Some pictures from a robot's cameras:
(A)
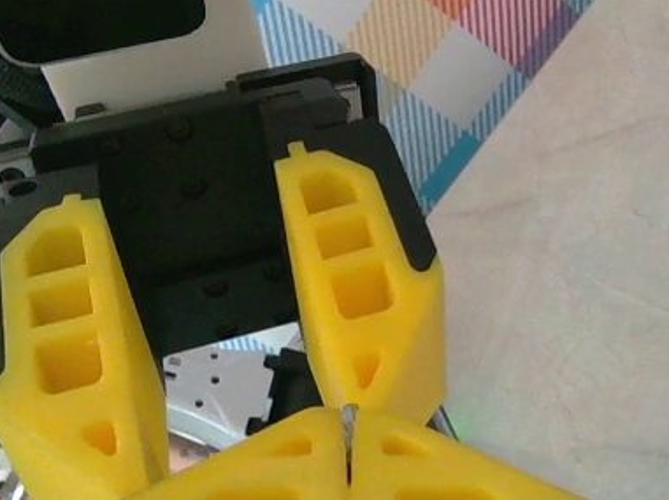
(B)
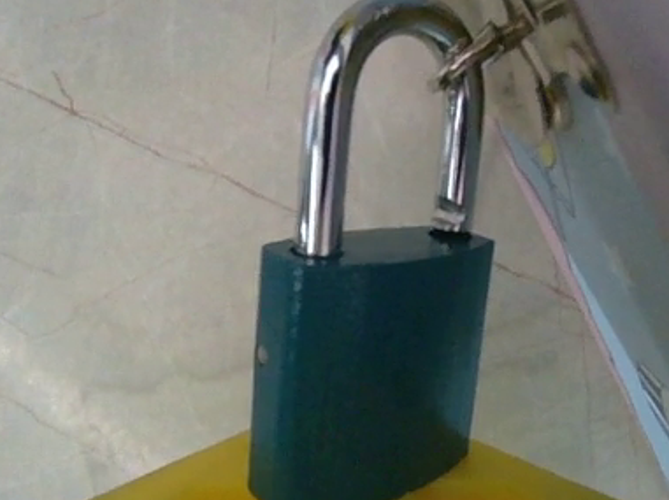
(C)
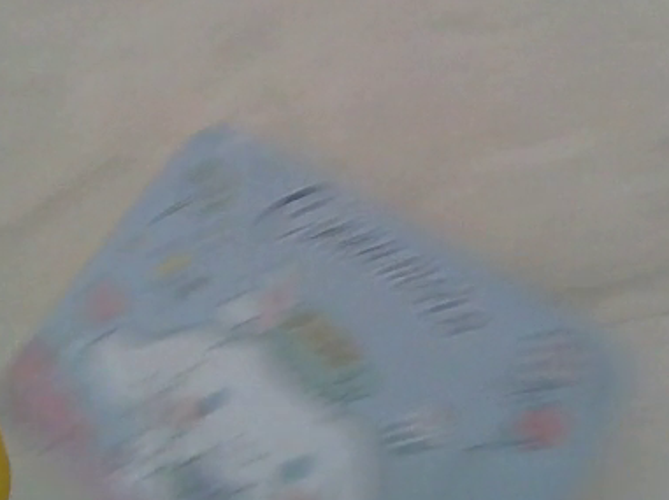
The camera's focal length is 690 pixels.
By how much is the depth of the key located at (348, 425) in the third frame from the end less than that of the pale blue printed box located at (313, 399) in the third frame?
12.8 centimeters.

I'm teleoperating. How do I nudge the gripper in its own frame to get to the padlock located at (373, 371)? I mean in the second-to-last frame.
0.2 centimeters to the right; 2.8 centimeters up; 1.7 centimeters back.

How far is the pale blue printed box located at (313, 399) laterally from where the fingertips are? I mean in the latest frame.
0.9 centimeters to the left.

